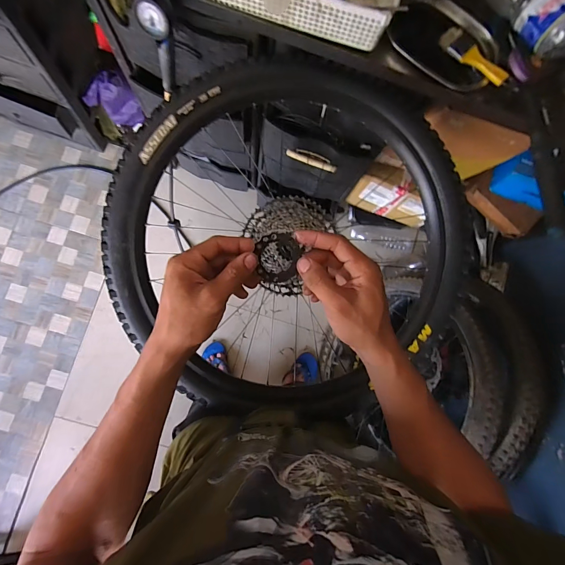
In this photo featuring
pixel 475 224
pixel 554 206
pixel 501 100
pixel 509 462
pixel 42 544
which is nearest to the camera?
pixel 42 544

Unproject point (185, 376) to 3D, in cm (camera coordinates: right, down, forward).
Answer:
(-19.6, 19.0, 67.1)

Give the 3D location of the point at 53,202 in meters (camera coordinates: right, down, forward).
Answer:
(-0.912, -0.318, 1.325)

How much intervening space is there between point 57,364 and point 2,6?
1100mm

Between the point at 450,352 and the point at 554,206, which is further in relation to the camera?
the point at 450,352

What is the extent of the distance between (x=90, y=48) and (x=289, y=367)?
4.366ft

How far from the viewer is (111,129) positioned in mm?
1314

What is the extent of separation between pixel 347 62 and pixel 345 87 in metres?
0.041

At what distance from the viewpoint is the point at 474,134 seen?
2.857ft

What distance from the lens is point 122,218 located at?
64.4cm

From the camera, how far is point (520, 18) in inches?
22.33

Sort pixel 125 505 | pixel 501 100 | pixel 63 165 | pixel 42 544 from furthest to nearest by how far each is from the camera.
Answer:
pixel 63 165 > pixel 501 100 > pixel 125 505 > pixel 42 544

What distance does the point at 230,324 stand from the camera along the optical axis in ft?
4.448

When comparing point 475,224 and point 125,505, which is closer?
point 125,505

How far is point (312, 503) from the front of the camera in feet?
0.914

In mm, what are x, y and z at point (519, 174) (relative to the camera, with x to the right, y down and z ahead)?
(642, -291, 900)

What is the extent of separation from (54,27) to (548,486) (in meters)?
1.717

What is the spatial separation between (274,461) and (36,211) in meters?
1.448

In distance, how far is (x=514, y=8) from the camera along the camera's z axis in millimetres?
569

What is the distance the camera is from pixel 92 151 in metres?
1.361

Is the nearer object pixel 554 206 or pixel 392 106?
pixel 554 206

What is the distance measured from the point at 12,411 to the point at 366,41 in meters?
1.611

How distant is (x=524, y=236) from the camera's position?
104.1cm
